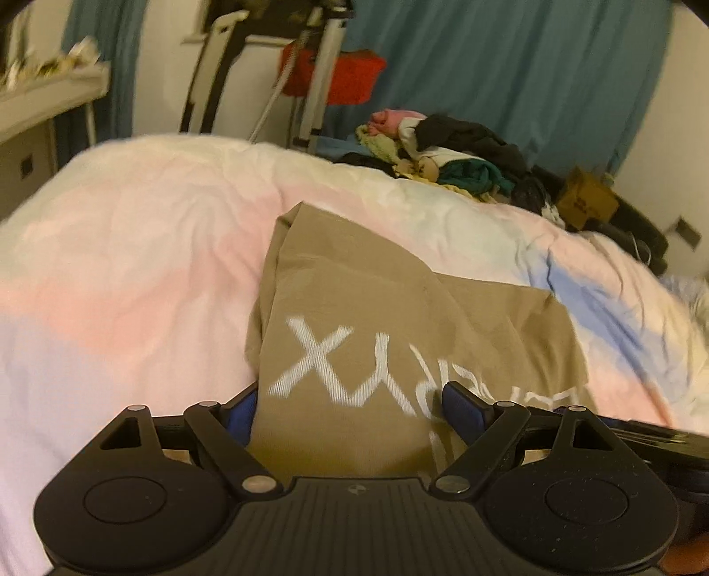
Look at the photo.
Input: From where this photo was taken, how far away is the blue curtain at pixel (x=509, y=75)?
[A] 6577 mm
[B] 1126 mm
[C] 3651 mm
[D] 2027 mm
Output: [B] 1126 mm
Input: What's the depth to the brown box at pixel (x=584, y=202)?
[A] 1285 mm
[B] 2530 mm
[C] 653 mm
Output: [A] 1285 mm
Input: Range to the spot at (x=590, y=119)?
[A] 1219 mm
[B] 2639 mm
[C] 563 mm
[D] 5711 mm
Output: [A] 1219 mm
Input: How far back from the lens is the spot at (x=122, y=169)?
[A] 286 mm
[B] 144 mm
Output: [A] 286 mm
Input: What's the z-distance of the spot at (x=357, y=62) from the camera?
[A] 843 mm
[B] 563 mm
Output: [A] 843 mm
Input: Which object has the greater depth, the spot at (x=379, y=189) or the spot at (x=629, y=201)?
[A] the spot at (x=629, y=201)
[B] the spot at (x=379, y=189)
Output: [A] the spot at (x=629, y=201)
